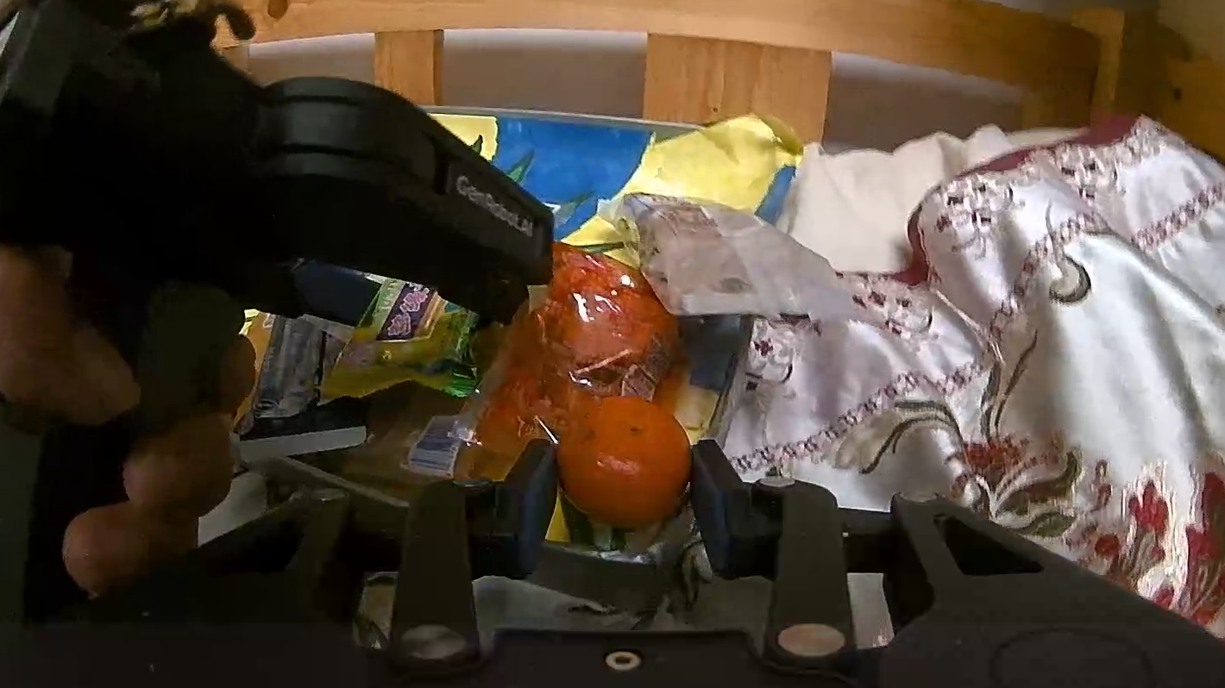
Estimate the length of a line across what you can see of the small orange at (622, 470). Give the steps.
True size ≈ 2.9 cm
Edges: (618, 529), (628, 396)
Size in the image = √((628 - 618)² + (529 - 396)²) = 133 px
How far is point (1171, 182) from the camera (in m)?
0.204
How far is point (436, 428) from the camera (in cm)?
19.0
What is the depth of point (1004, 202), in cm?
22.7
